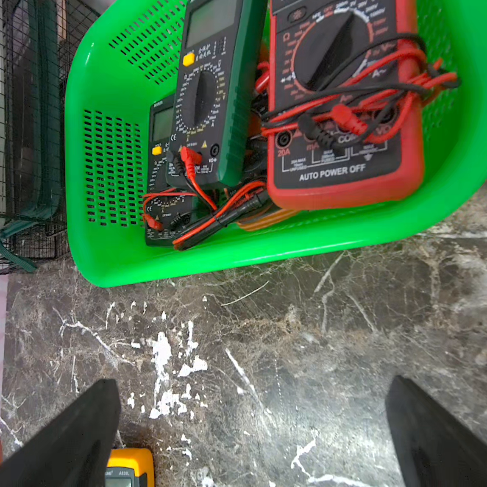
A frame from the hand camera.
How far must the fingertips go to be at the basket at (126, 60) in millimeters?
The gap from the gripper tips to the basket at (126, 60) is around 371 millimeters.
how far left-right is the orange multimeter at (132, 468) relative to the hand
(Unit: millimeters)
Seen from the wrist camera, the orange multimeter at (132, 468) is offset from the fingertips by 142 millimeters to the left.
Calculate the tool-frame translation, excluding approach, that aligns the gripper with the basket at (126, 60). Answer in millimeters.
The sideways and vertical offset from the gripper's axis to the basket at (126, 60) is 151 millimeters to the left and 108 millimeters up.
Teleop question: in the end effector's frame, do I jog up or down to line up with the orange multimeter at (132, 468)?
For pointing at the orange multimeter at (132, 468), the required vertical shift in the gripper's frame is down.
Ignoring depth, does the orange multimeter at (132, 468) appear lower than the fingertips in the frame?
Yes.
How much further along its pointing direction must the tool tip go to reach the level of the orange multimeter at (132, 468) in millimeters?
In the gripper's forward direction, the gap from the tips to the orange multimeter at (132, 468) measures 120 millimeters.
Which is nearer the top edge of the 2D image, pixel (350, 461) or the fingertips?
The fingertips are nearer the top of the 2D image than pixel (350, 461).
